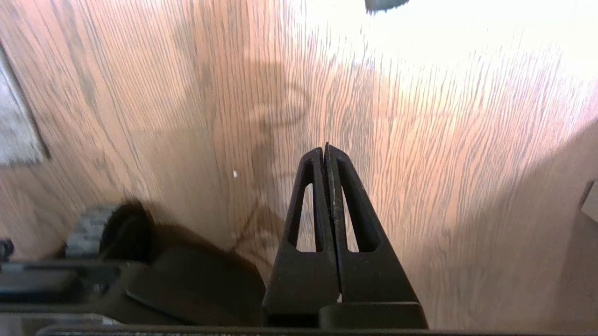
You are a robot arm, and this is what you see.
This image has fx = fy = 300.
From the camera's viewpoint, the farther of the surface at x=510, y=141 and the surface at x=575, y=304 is the surface at x=575, y=304.
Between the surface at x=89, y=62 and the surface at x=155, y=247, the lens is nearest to the surface at x=89, y=62.
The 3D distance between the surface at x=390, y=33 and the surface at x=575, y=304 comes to 67 cm.
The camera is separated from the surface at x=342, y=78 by 43 cm.
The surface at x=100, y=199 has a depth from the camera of 53 cm.
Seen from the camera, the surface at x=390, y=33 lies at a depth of 40 cm.
